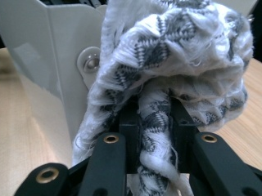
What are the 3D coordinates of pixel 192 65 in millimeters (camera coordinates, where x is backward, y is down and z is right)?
(-70, -13, 25)

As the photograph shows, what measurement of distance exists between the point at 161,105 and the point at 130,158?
0.093ft

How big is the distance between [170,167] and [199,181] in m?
0.012

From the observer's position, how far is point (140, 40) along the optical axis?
63 millimetres

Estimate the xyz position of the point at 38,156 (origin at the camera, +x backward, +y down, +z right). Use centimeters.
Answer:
(-19.8, 6.5, -10.3)

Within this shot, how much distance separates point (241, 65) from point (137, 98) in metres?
0.050

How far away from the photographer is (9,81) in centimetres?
28.7

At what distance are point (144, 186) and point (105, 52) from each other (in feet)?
0.190

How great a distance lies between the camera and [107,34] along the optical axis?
0.074 m

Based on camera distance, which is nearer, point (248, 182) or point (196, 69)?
point (248, 182)

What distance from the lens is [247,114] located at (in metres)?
0.299

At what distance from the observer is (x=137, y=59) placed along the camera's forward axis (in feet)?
0.212

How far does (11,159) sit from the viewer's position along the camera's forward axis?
192mm

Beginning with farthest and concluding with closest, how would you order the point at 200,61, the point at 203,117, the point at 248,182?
the point at 203,117, the point at 200,61, the point at 248,182

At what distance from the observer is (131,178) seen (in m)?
0.078

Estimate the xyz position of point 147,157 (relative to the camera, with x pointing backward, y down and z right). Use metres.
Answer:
(-0.074, 0.025, 0.007)

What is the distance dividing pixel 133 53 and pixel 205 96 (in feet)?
0.138

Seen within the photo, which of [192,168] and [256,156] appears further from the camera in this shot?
[256,156]

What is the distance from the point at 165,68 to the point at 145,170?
4.3 cm

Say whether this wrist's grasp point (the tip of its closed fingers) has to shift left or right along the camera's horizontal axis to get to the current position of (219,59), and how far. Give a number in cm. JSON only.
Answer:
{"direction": "right", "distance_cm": 2.4}

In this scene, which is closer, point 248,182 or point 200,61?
point 248,182

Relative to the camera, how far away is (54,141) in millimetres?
188

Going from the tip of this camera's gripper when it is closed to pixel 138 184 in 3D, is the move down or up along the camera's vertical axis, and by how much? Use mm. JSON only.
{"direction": "down", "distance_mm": 28}

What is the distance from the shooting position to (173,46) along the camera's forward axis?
0.063 metres

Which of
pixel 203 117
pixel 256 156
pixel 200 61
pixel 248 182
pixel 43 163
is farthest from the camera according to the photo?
pixel 256 156

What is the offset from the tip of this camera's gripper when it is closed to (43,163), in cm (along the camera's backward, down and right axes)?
(-8.1, 6.2, -10.7)

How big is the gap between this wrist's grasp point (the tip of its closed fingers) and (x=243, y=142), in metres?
0.211
